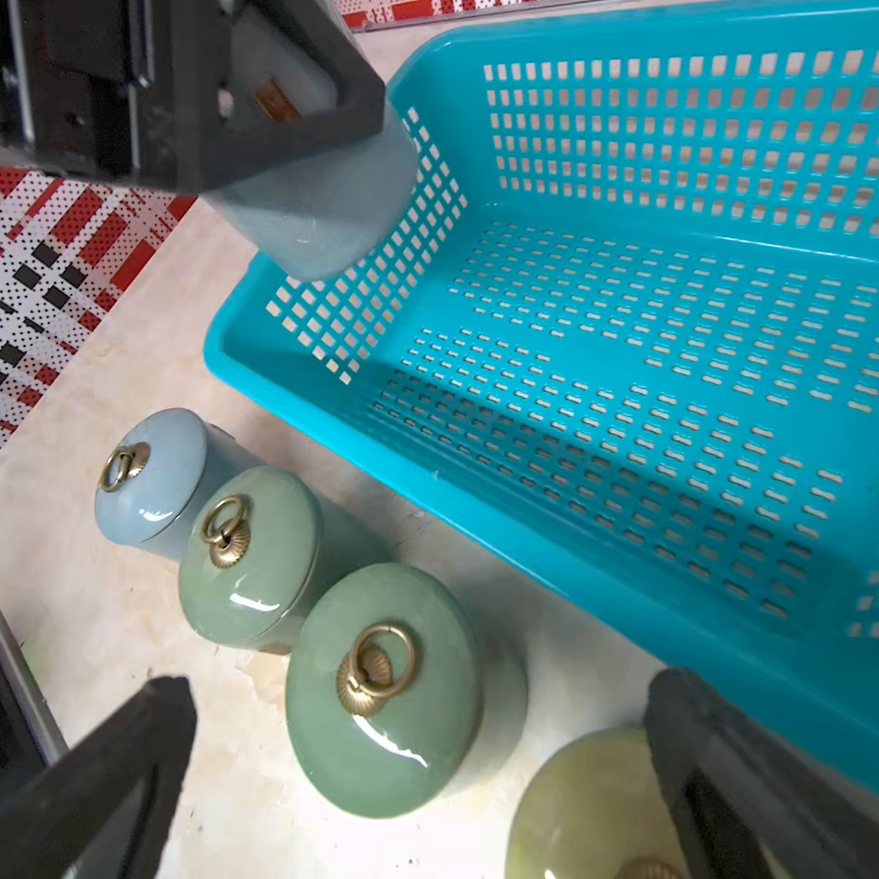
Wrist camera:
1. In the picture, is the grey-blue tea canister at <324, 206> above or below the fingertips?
The grey-blue tea canister at <324, 206> appears above the fingertips in the picture.
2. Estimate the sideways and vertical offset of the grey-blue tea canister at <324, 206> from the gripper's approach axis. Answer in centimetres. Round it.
The sideways and vertical offset from the gripper's axis to the grey-blue tea canister at <324, 206> is 3 centimetres to the left and 8 centimetres up.
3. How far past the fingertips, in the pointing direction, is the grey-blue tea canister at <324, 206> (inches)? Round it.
The grey-blue tea canister at <324, 206> is 5 inches ahead.
